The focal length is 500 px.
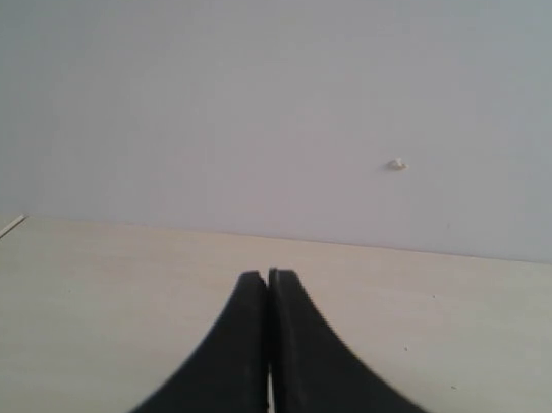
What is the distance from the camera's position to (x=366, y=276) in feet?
2.111

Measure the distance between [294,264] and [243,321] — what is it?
1.852 feet

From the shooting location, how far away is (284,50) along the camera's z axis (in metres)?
0.586

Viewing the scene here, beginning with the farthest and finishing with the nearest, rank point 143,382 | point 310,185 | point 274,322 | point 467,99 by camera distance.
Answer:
point 310,185, point 467,99, point 143,382, point 274,322

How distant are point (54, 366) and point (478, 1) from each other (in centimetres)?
56.5

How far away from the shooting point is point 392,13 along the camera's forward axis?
56.1 cm

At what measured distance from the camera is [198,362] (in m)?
0.080

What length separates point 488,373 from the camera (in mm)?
491

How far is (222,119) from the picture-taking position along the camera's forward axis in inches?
24.88

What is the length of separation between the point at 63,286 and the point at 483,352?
0.449 metres

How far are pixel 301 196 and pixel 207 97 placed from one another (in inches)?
7.28

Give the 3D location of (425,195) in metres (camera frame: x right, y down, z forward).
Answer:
(0.198, -0.015, 0.674)

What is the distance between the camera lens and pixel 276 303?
0.099 metres

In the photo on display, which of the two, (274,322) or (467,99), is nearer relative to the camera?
(274,322)

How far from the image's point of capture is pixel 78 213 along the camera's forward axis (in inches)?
27.94

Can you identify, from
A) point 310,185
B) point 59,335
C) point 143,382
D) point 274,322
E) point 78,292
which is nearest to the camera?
point 274,322

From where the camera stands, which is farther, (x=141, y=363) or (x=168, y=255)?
(x=168, y=255)

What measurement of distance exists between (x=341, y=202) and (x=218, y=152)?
18.0 cm

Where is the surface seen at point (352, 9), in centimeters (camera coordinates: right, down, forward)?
(8.7, -22.4, 56.0)

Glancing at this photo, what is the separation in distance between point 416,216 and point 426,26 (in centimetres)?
25.0

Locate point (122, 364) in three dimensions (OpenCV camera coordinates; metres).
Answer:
(-0.137, 0.140, 0.456)

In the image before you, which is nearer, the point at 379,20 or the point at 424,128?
the point at 379,20

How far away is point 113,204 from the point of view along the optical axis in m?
0.701
